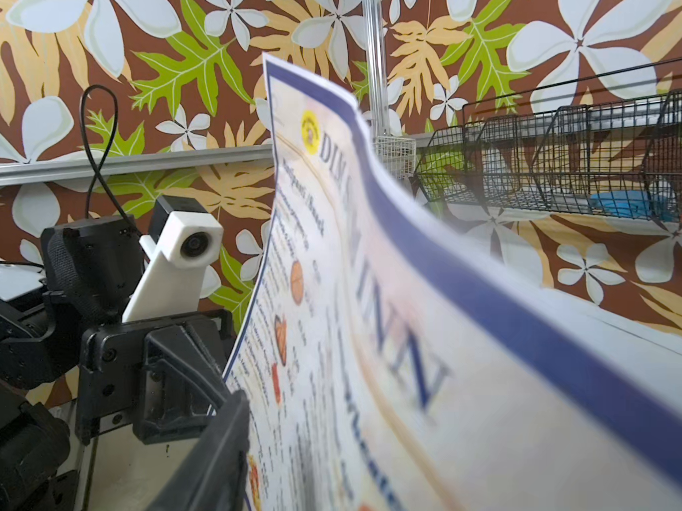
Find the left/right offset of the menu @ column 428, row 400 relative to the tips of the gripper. Right 2.2 centimetres
